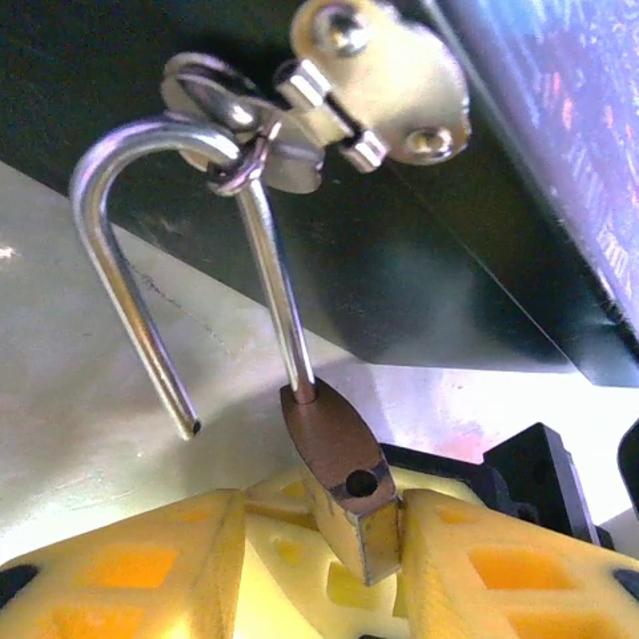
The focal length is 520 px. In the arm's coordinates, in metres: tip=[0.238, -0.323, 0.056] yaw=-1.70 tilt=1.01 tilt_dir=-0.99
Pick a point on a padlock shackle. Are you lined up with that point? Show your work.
Padlock shackle: pixel (156, 133)
Going straight down, the gripper lands at: (180, 452)
Gap right in the picture ≈ -0.043 m
Gap up in the picture ≈ 0.048 m
Picture right, in the arm's axes = (cos(yaw), sin(yaw)) = (cos(-1.70), sin(-1.70)) = (-0.129, -0.992)
Picture up, in the arm's axes = (-sin(yaw), cos(yaw)) = (0.992, -0.129)
Move = gap right × picture right + gap up × picture up = -0.043 × (-0.129, -0.992) + 0.048 × (0.992, -0.129) = (0.053, 0.036) m
New position = tip + move = (0.238, -0.323) + (0.053, 0.036) = (0.291, -0.287) m
Length of the move = √(0.053² + 0.036²) = 0.064 m
Lined up (within 0.02 m)? 0.064 ≥ 0.02, so no
